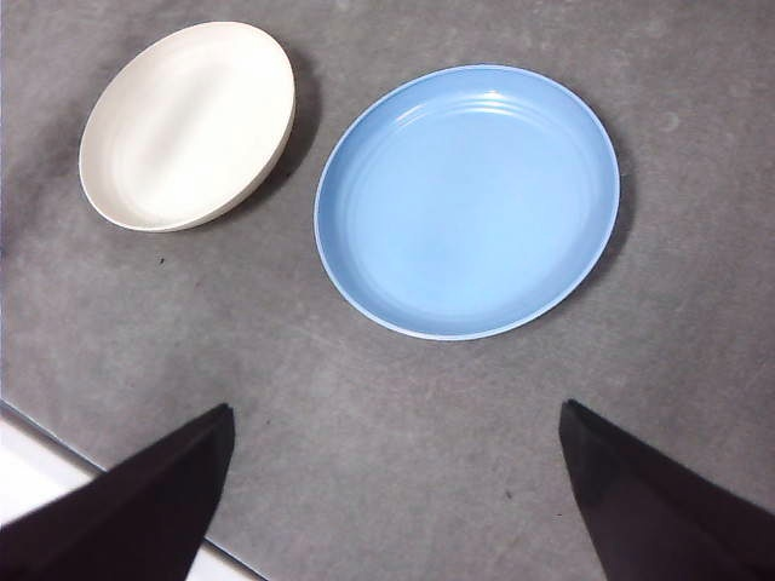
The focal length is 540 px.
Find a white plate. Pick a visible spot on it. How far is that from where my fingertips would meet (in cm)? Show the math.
Where the fingertips would meet: pixel (401, 419), depth: about 12.3 cm
White plate: pixel (189, 120), depth: about 47.4 cm
Forward = object depth - fingertip depth = 47.4 - 12.3 = 35.1 cm
Right of the fingertips: about -18.0 cm
Down from the fingertips: about -17.6 cm
Distance = sqrt(forward^2 + right^2 + down^2) = sqrt(35.1^2 + (-18.0)^2 + (-17.6)^2) = 43.2 cm
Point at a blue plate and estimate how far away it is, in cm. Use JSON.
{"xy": [466, 199], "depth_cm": 37.8}
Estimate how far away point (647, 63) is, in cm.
38.1
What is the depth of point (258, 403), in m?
0.37
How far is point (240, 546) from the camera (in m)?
0.34
